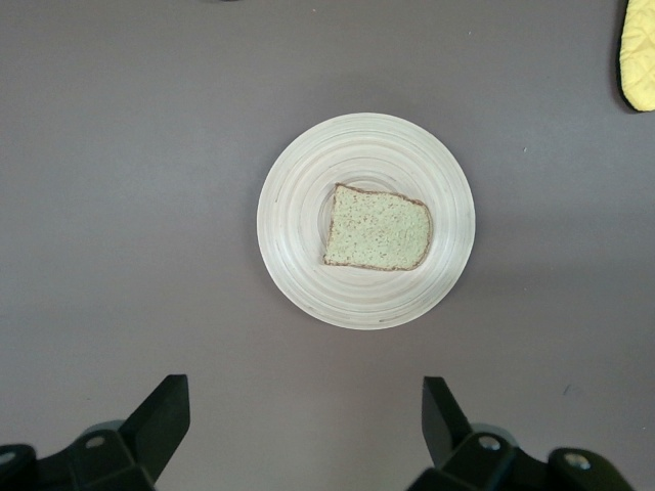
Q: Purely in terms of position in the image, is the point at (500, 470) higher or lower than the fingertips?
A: lower
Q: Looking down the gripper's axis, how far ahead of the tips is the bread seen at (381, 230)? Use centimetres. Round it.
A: 41
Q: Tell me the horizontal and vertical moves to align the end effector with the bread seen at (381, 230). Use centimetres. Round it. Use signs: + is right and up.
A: [8, 5]
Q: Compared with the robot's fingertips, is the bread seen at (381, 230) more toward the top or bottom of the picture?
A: top
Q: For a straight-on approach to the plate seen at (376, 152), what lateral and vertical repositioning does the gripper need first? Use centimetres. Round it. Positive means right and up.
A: [7, 16]
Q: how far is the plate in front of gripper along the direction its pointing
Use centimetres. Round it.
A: 41
